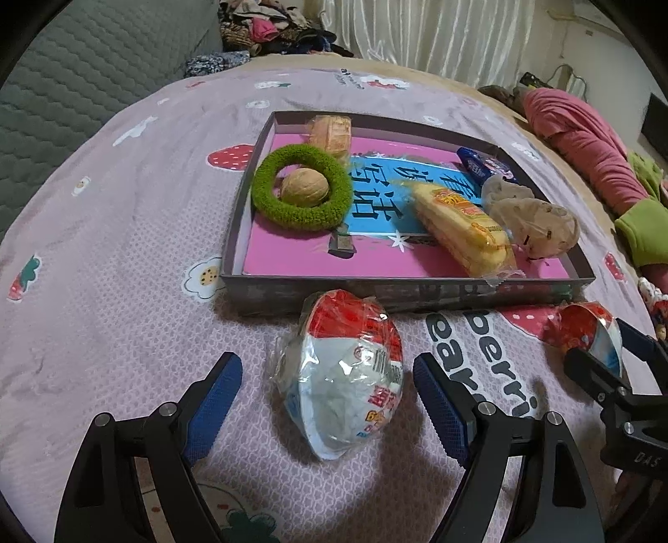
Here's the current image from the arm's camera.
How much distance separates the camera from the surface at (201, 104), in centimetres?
31.8 cm

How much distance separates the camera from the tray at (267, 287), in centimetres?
12.0 cm

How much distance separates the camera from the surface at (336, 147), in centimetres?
20.1 cm

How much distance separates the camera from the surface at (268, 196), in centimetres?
16.6 cm

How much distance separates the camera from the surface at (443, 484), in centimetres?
8.7 cm

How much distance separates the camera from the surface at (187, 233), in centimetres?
16.3 cm

